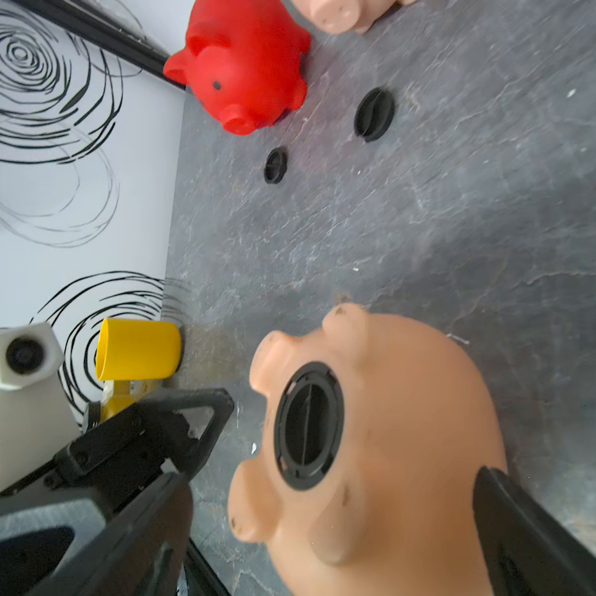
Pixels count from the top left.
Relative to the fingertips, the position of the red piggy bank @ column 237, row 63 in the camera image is higher.
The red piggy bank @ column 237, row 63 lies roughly 0.307 metres from the fingertips.
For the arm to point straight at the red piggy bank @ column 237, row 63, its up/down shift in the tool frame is 0.126 metres up.
